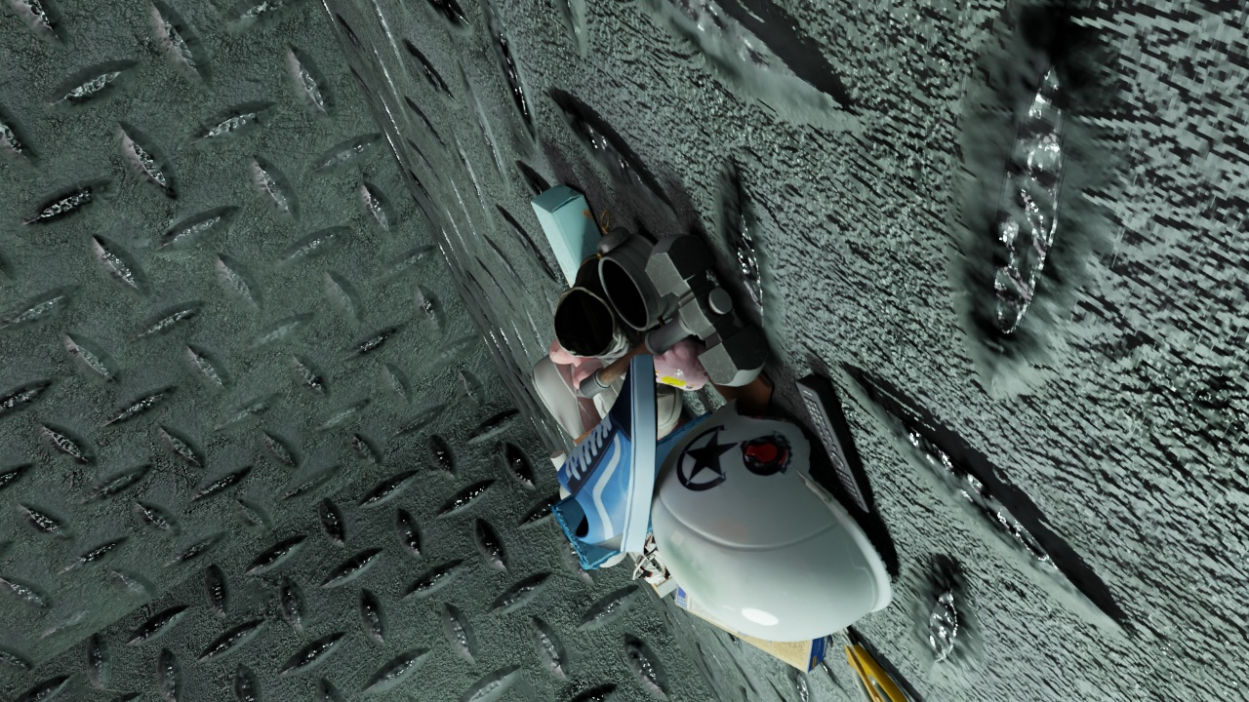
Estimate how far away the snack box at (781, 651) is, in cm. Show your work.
Opposite edges: (675, 604), (825, 656)
Physical size across the view ≈ 20.7 cm
Size in the image = √((825 − 675)² + (656 − 604)²) = 159 px
Focal length ≈ 900 px
Distance = focal length × physical size / size in the image = 900 × 20.7 / 159 = 117.2 cm
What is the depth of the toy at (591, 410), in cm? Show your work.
Opposite edges: (533, 384), (701, 385)
Physical size across the view ≈ 23.1 cm
Size in the image = √((701 − 533)² + (385 − 384)²) = 168 px
Distance = focal length × physical size / size in the image = 900 × 23.1 / 168 = 123.8 cm
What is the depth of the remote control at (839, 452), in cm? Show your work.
Opposite edges: (809, 374), (869, 513)
Physical size across the view ≈ 12.9 cm
Size in the image = √((869 − 809)² + (513 − 374)²) = 151 px
Distance = focal length × physical size / size in the image = 900 × 12.9 / 151 = 76.9 cm
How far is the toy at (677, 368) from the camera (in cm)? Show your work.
Opposite edges: (654, 371), (705, 371)
Physical size across the view ≈ 5.7 cm
Size in the image = 705 − 654 = 51 px
Distance = focal length × physical size / size in the image = 900 × 5.7 / 51 = 100.6 cm
